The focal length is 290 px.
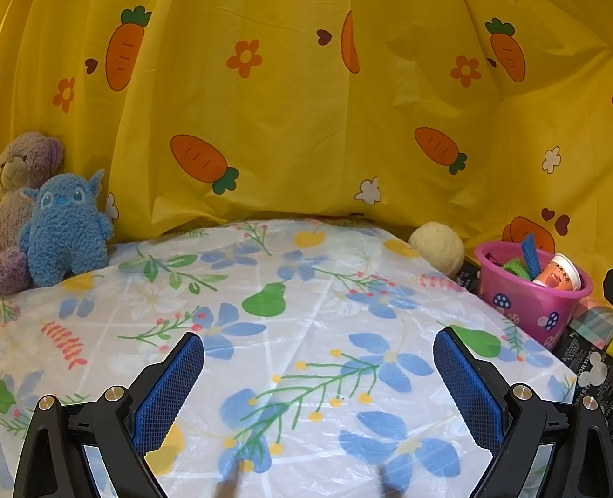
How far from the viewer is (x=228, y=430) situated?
0.660ft

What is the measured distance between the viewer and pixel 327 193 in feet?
1.870

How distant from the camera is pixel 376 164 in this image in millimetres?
565

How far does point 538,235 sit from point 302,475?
2.332ft

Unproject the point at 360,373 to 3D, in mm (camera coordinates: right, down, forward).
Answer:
(56, 130, 272)

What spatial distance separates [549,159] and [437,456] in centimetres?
66.9

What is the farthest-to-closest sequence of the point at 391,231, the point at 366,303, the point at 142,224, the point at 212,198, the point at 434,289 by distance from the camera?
the point at 391,231, the point at 212,198, the point at 142,224, the point at 434,289, the point at 366,303

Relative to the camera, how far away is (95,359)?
24.3 cm

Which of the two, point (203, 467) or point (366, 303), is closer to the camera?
point (203, 467)

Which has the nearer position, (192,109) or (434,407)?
(434,407)

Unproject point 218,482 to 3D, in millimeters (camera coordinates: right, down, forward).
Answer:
(-70, 176, 153)

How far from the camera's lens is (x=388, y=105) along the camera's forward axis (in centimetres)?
58.0

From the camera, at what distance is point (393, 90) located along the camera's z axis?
0.570m

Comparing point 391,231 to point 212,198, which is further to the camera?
point 391,231

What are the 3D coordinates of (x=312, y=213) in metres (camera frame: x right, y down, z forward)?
(0.014, -0.079, 0.623)

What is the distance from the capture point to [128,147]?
15.76 inches

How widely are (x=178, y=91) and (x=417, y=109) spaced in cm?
53.6

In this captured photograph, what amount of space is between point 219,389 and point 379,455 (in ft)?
0.526

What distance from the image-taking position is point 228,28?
42.9 centimetres

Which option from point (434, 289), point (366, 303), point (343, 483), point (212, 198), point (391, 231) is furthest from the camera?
point (391, 231)

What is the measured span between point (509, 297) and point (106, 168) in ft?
2.468

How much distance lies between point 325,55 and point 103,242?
518 mm

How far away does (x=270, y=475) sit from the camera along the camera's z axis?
0.165 m
